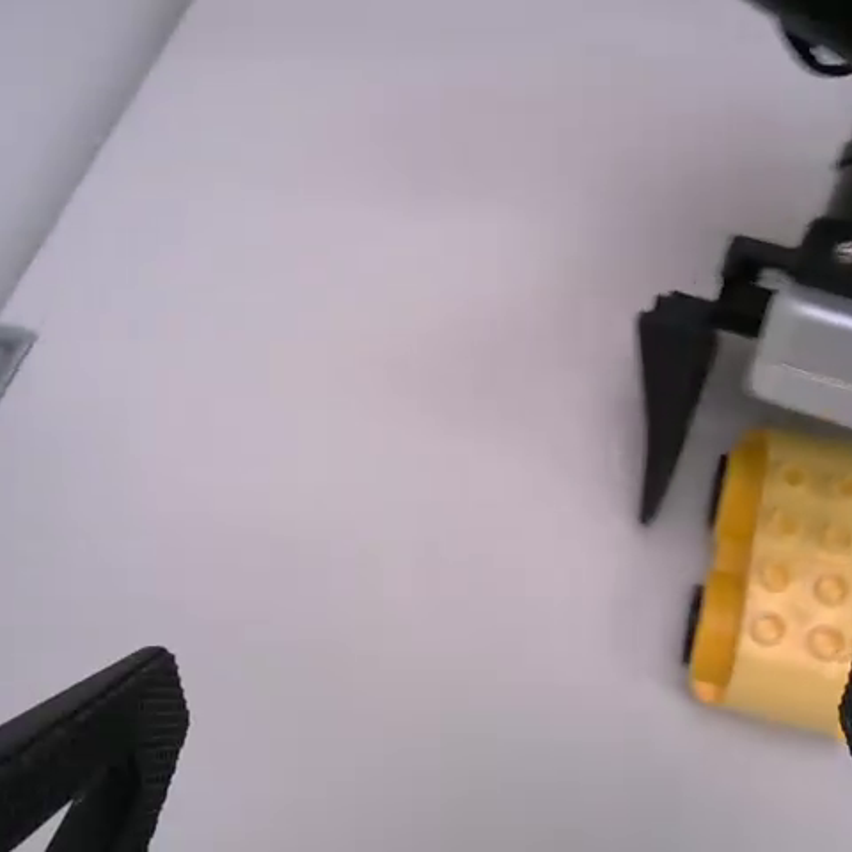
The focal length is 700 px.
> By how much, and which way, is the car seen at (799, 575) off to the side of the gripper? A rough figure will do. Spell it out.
nine centimetres to the right
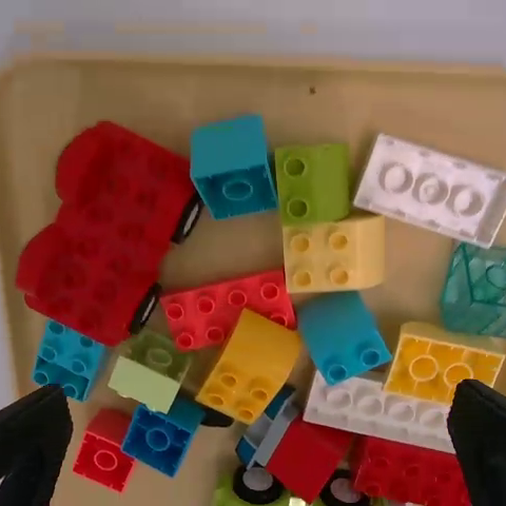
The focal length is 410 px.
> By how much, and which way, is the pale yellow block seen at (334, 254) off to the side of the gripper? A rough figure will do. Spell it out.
three centimetres to the right
